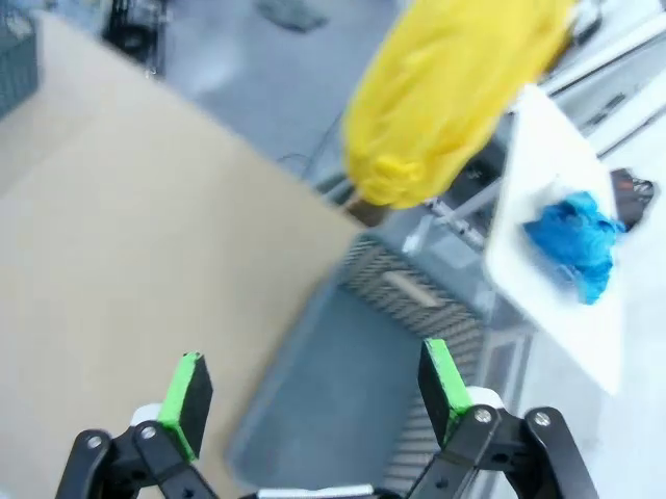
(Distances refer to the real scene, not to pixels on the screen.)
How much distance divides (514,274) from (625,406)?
39.54 inches

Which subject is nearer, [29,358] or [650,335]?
[29,358]

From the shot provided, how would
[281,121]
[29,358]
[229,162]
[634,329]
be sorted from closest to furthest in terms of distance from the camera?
[29,358] → [229,162] → [634,329] → [281,121]

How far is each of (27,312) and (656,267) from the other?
2123 millimetres

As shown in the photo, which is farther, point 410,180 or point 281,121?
point 281,121

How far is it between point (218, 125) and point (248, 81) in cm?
154.1

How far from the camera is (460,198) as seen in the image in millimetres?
2148

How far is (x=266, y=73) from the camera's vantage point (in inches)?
77.43

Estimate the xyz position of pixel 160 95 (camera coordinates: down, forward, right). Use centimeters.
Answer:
(-26.9, 54.1, -28.5)

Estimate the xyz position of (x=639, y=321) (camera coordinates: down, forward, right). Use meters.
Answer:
(0.283, 1.259, 1.353)

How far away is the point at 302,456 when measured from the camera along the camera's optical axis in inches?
16.30

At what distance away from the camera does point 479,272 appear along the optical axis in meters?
1.972

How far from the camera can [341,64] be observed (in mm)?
2292

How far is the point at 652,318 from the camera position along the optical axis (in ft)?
3.908

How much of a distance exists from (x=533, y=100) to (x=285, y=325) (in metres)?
1.352

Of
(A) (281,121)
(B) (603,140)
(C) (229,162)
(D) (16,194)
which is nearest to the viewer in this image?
(D) (16,194)

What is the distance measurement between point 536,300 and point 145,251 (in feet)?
2.448

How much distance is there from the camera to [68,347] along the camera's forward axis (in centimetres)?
35.0

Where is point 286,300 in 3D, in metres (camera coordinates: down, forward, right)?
(0.057, 0.495, -0.061)

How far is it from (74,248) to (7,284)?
0.104 m

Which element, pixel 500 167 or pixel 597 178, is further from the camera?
pixel 500 167

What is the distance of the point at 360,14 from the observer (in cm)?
278.8

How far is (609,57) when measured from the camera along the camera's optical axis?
91.92 inches
